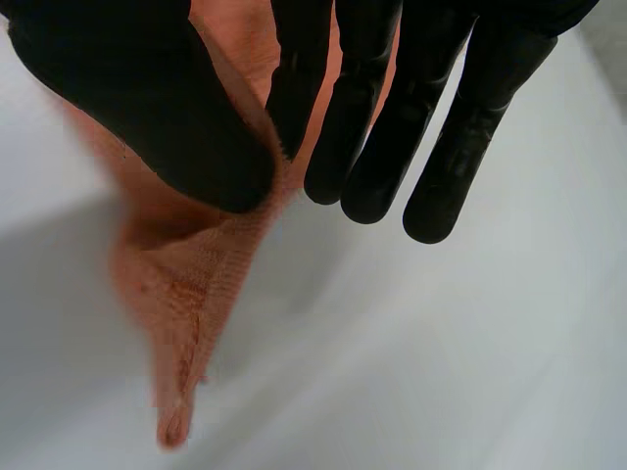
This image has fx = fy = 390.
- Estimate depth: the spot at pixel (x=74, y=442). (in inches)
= 6.4
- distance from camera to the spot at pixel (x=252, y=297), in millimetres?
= 207
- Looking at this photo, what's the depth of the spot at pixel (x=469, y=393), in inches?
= 10.5
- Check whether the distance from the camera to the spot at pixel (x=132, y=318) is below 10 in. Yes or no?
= Yes
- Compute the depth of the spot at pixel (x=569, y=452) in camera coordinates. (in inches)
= 12.3
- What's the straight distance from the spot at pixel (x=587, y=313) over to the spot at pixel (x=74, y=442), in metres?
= 0.413
